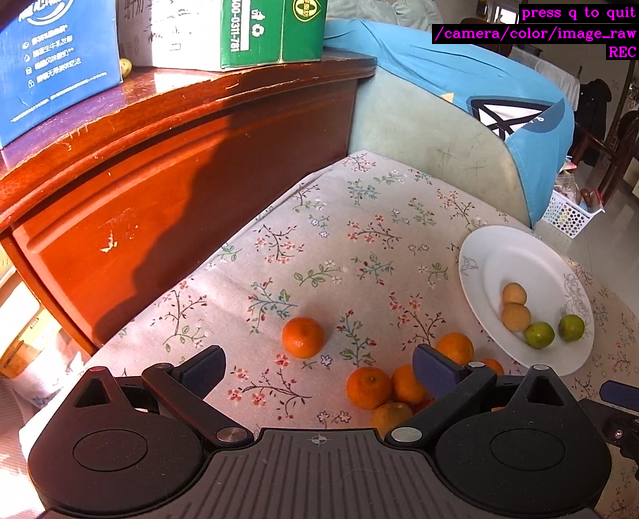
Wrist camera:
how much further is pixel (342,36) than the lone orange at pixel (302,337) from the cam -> 128 mm
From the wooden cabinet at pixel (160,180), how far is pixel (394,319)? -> 228 mm
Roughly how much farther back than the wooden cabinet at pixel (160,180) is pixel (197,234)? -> 65 mm
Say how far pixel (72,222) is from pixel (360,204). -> 303 mm
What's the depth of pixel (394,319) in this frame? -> 256 mm
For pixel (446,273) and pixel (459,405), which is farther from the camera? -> Pixel (446,273)
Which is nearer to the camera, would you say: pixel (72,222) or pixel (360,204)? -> Pixel (72,222)
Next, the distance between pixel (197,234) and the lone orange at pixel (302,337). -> 144 mm
